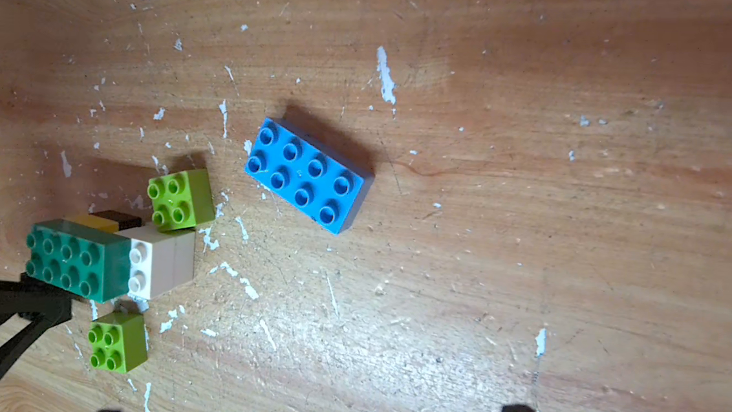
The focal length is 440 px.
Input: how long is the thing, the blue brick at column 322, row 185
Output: 66 mm
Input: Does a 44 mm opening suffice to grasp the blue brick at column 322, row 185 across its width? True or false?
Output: true
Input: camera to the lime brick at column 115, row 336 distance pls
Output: 293 mm
